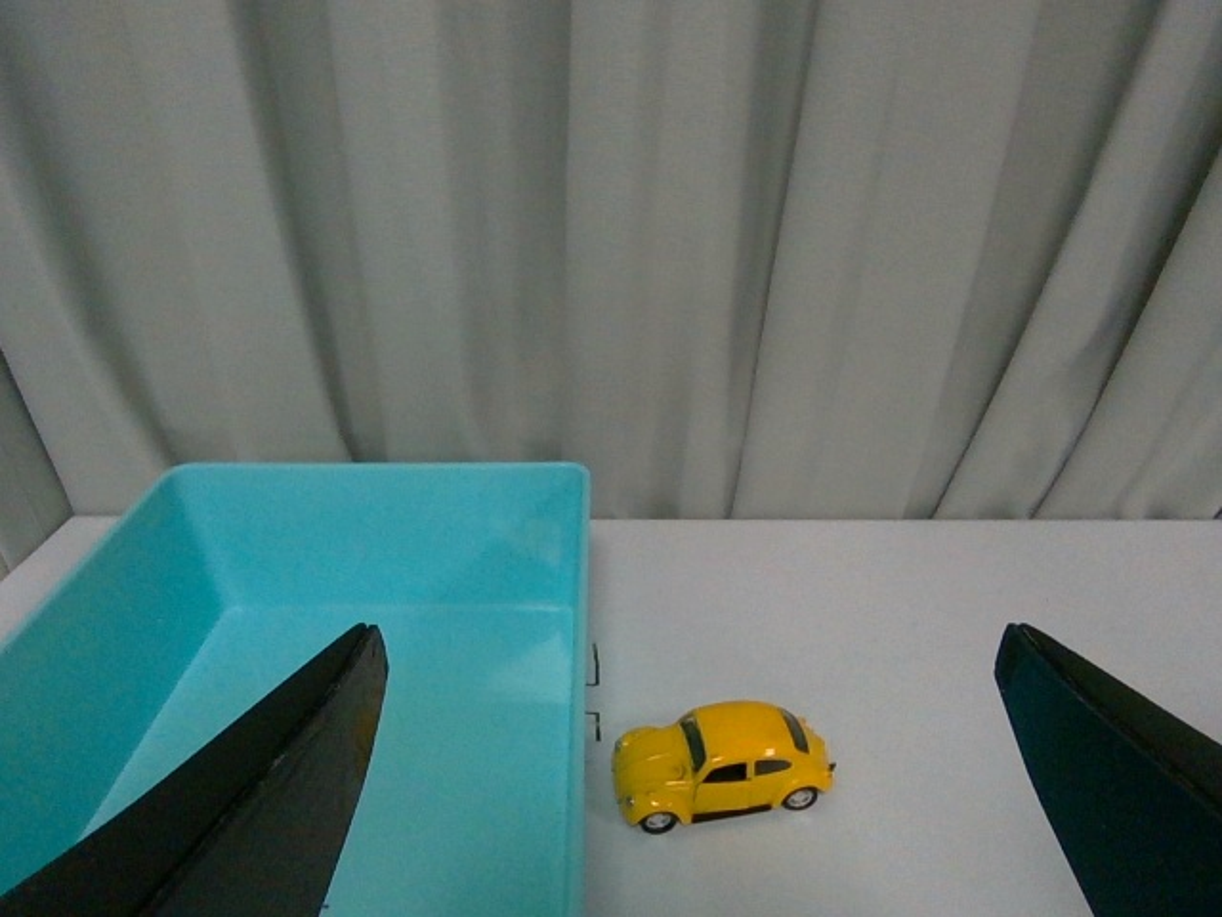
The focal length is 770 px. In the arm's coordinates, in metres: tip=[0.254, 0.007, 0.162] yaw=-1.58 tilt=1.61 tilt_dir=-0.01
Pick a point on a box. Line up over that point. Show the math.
Box: pixel (449, 707)
Going straight down, the gripper lands: below the picture
Error right in the picture ≈ -0.091 m
Error up in the picture ≈ 0.226 m
Picture right, in the arm's axes = (cos(yaw), sin(yaw)) = (cos(-1.58), sin(-1.58)) = (-0.009, -1.000)
Picture up, in the arm's axes = (-sin(yaw), cos(yaw)) = (1.000, -0.009)
Move = error right × picture right + error up × picture up = -0.091 × (-0.009, -1.000) + 0.226 × (1.000, -0.009) = (0.227, 0.089) m
Target = tip + move = (0.254, 0.007) + (0.227, 0.089) = (0.481, 0.096) m
Distance to move = √(0.227² + 0.089²) = 0.244 m
Lined up before moving (within 0.02 m)? 0.244 ≥ 0.02, so no
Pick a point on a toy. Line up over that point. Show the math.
Toy: pixel (724, 767)
Going straight down, the gripper lands: below the picture
Error right in the picture ≈ 0.048 m
Error up in the picture ≈ 0.163 m
Picture right, in the arm's axes = (cos(yaw), sin(yaw)) = (cos(-1.58), sin(-1.58)) = (-0.009, -1.000)
Picture up, in the arm's axes = (-sin(yaw), cos(yaw)) = (1.000, -0.009)
Move = error right × picture right + error up × picture up = 0.048 × (-0.009, -1.000) + 0.163 × (1.000, -0.009) = (0.163, -0.049) m
Target = tip + move = (0.254, 0.007) + (0.163, -0.049) = (0.417, -0.042) m
Distance to move = √(0.163² + (-0.049)²) = 0.170 m
Lined up before moving (within 0.02 m)? 0.170 ≥ 0.02, so no
